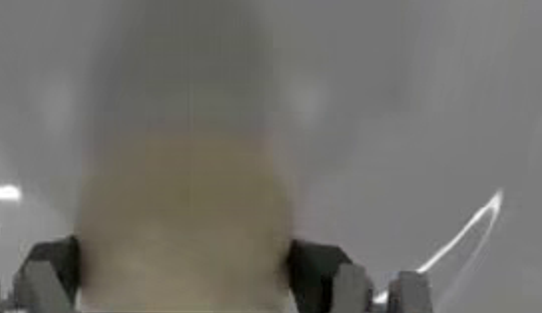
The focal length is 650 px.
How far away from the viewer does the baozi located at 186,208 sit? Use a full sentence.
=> The distance between the lens and the baozi located at 186,208 is 22.7 centimeters.
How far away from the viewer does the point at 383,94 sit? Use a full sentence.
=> The distance between the lens and the point at 383,94 is 27.2 centimeters.
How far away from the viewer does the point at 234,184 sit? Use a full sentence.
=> The distance between the lens and the point at 234,184 is 23.3 centimeters.
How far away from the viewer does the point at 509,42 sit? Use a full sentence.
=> The distance between the lens and the point at 509,42 is 28.2 centimeters.
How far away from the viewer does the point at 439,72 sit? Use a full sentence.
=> The distance between the lens and the point at 439,72 is 27.7 centimeters.
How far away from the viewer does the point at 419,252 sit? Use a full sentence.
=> The distance between the lens and the point at 419,252 is 28.6 centimeters.
